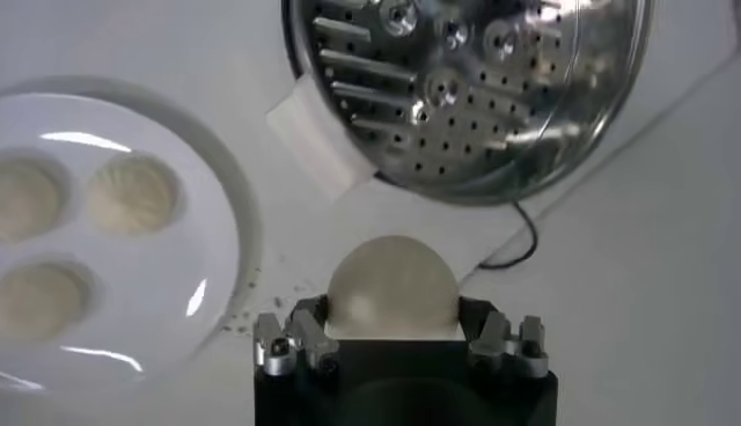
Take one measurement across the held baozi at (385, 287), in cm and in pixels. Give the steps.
True size ~ 7.7 cm
Edge pixels: (329, 287), (457, 287)
Size in pixels = 457 - 329 = 128 px
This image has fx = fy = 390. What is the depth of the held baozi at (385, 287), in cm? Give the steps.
Distance = focal length * true size / size in pixels = 390 * 7.7 / 128 = 23.5 cm
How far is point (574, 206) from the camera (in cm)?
60.1
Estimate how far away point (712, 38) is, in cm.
62.3
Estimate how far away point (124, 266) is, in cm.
42.7
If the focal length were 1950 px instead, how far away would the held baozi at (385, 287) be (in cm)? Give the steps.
Distance = focal length * true size / size in pixels = 1950 * 7.7 / 128 = 117.3 cm
